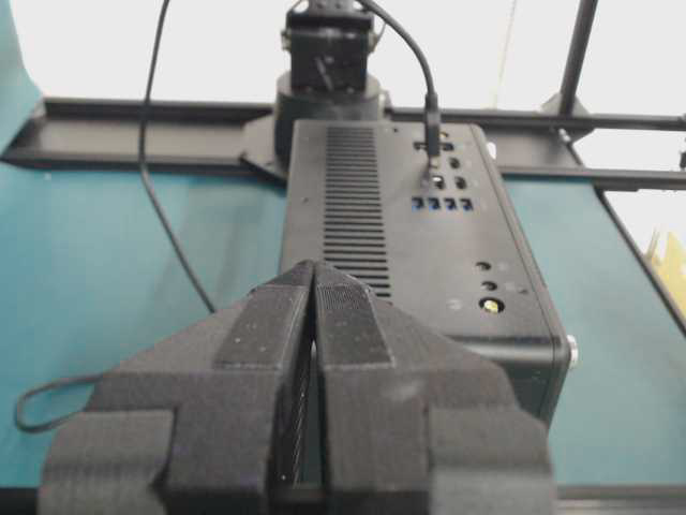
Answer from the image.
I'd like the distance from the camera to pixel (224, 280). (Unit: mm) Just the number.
585
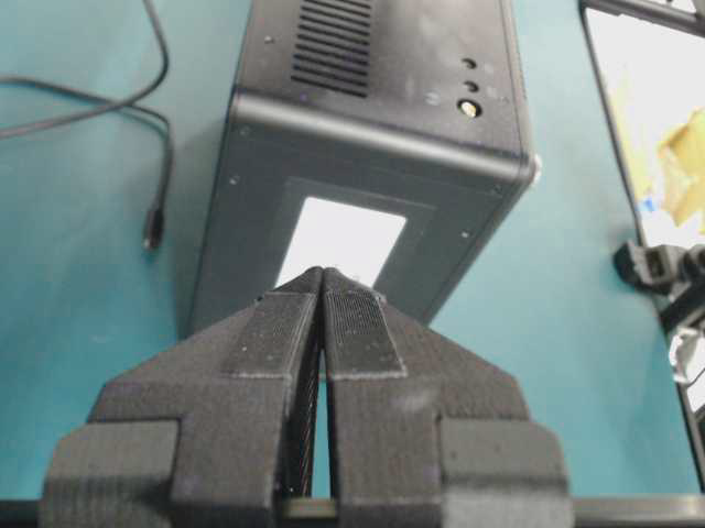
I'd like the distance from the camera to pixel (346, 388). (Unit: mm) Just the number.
85
